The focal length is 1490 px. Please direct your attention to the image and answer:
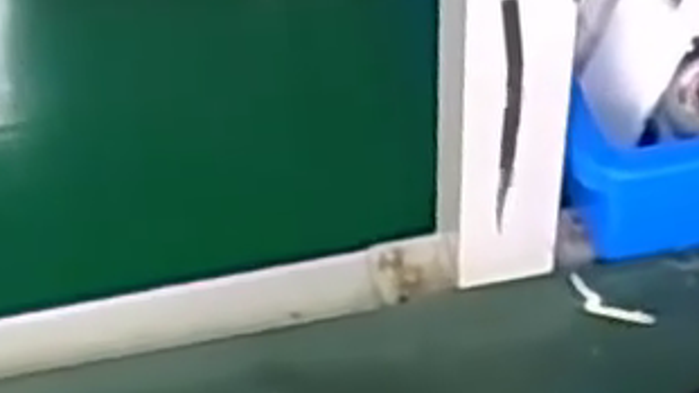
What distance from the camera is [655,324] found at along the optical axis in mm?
600

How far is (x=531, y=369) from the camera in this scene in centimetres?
59.1

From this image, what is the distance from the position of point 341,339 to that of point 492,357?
0.205 feet

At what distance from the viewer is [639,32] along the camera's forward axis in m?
0.622

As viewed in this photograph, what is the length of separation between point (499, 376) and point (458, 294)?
45mm

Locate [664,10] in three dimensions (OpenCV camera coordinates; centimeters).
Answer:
(13.0, -7.7, 61.3)

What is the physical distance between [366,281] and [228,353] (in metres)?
0.066

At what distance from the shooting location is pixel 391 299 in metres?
0.624

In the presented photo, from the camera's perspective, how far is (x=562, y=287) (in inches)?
24.23

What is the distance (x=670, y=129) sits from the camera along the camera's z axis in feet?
2.045

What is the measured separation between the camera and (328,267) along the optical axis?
636 millimetres

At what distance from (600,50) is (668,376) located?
5.65 inches

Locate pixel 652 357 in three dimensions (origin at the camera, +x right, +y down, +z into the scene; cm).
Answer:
(12.0, 6.4, 58.9)

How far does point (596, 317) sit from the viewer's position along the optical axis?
60.6 centimetres

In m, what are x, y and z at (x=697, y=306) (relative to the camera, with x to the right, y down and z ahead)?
(0.142, 0.044, 0.606)

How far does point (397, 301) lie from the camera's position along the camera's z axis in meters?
0.622

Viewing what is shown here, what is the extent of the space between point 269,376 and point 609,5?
0.709 feet
